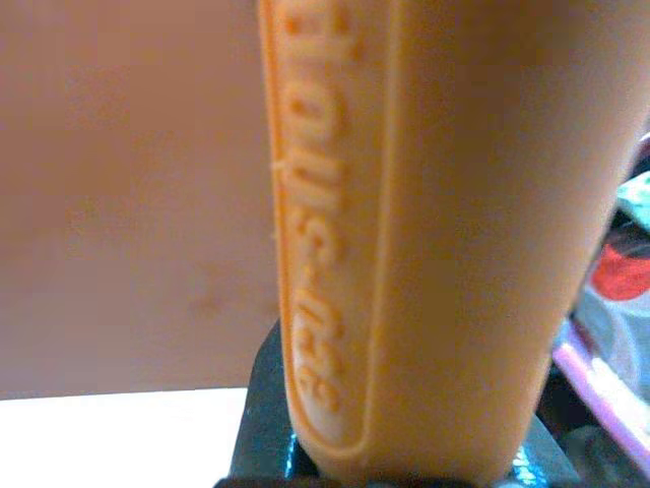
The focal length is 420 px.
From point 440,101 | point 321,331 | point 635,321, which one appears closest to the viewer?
point 440,101

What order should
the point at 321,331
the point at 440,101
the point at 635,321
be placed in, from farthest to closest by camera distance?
the point at 635,321, the point at 321,331, the point at 440,101

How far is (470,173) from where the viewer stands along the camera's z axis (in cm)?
4.6

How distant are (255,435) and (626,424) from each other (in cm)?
78.0

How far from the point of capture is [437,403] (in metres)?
0.060

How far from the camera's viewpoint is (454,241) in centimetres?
5.0

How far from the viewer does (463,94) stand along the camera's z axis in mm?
43

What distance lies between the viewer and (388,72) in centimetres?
4.4

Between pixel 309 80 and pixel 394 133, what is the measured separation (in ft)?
0.041

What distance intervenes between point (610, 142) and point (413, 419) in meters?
0.045

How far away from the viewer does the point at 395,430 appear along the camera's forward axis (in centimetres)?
6.4

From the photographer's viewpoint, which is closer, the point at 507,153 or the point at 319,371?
the point at 507,153

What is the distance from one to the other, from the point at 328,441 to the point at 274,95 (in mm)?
56

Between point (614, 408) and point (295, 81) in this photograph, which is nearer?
point (295, 81)

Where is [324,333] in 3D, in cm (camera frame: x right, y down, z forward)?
(-0.1, 1.4, 6.3)

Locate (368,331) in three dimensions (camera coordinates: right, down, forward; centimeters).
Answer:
(0.5, 1.3, 5.9)

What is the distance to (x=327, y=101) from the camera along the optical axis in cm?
4.9

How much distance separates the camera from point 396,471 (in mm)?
68

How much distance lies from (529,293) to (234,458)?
0.054 m

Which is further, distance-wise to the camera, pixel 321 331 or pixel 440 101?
pixel 321 331

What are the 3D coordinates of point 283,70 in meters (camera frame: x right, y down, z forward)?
(-0.006, -0.022, 0.052)

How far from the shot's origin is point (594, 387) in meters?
0.701
